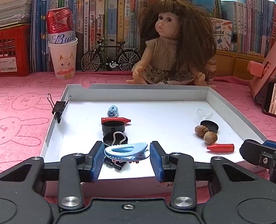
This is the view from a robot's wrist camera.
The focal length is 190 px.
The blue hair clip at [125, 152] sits 15.3 centimeters from the camera.
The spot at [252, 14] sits 50.9 centimeters from the camera.
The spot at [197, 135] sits 29.5 centimeters from the camera.
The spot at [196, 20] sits 38.2 centimeters from the camera.
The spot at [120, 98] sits 37.2 centimeters from the camera.
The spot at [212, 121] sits 33.7 centimeters from the camera.
